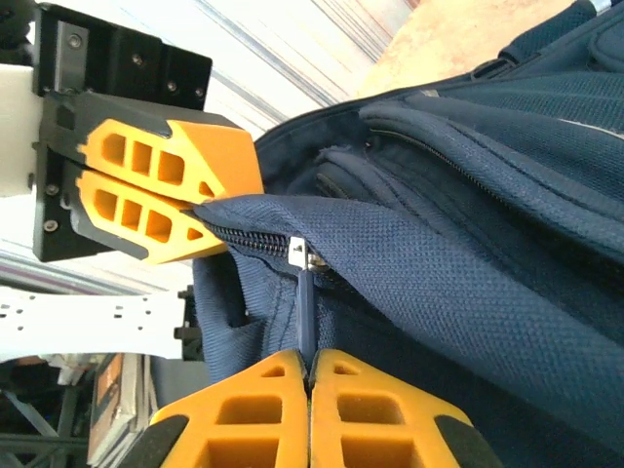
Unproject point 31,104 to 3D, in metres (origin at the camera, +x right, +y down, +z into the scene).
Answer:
(-0.106, -0.048, 0.141)

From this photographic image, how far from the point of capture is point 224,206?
112 millimetres

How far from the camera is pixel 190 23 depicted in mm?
561

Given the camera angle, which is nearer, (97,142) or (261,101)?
(97,142)

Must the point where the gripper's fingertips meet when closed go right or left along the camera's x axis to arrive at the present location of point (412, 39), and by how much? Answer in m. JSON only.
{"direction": "right", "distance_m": 0.147}

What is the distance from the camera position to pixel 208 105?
63.1 centimetres

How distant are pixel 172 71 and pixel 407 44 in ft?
1.660

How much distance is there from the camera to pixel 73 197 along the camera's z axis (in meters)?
0.138

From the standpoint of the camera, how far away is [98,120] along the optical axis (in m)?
0.128

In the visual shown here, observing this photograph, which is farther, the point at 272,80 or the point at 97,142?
the point at 272,80

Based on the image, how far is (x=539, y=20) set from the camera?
40.3 cm

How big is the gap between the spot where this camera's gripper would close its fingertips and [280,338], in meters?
0.022

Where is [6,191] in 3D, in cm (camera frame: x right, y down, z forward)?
(-11.8, -1.6, 14.4)

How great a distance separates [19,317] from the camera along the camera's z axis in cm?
39.4

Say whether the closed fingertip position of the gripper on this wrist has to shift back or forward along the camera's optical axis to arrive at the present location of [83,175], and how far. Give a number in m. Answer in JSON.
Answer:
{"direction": "forward", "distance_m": 0.038}

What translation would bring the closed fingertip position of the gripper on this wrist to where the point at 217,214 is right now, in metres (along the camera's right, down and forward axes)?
(-0.029, -0.041, 0.019)

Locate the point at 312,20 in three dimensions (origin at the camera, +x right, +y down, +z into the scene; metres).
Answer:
(-0.002, -0.343, 0.611)

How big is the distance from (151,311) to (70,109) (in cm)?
33.2

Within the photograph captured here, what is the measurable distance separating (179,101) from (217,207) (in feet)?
0.276

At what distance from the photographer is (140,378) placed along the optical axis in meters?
0.749

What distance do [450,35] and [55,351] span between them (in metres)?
0.602

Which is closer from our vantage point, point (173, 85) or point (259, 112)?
point (173, 85)

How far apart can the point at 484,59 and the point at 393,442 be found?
491mm

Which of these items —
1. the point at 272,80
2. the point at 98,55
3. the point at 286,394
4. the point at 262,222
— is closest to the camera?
the point at 286,394

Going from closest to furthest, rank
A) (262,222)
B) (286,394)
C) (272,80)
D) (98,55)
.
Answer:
1. (286,394)
2. (262,222)
3. (98,55)
4. (272,80)

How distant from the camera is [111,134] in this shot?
12.8 cm

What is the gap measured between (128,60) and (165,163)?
59 mm
